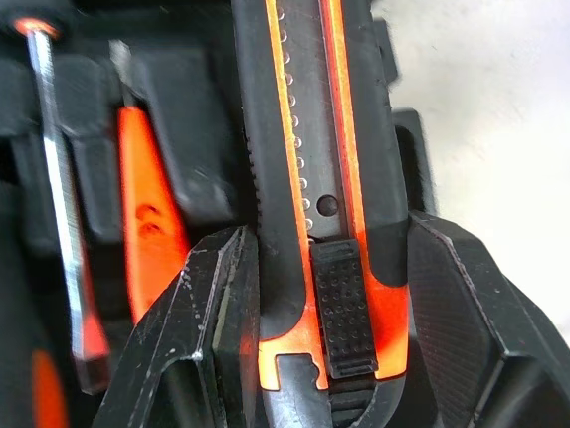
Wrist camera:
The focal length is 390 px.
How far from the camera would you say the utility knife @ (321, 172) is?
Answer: Maybe 3.9in.
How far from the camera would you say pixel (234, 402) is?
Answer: Maybe 2.5in.
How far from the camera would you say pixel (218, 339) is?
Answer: Maybe 2.4in.
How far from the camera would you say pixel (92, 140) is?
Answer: Maybe 3.7in.
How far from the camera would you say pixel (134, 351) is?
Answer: Maybe 2.4in.
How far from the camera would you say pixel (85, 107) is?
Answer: Maybe 3.7in.
